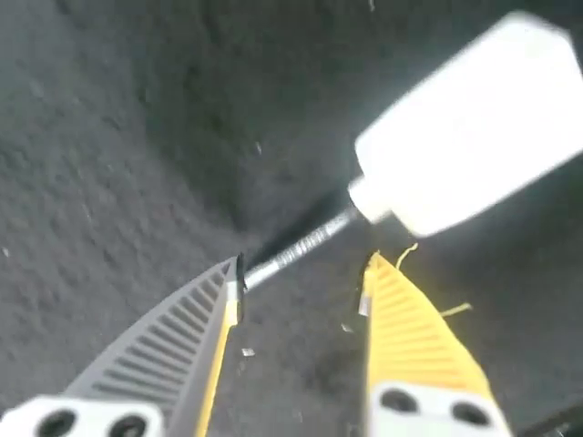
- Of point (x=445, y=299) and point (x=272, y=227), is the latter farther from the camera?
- No
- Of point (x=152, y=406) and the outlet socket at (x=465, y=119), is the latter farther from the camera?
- Yes
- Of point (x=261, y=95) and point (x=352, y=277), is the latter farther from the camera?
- Yes
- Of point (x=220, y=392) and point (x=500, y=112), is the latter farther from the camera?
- No
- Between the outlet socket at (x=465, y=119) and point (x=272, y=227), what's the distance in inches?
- 2.5 in
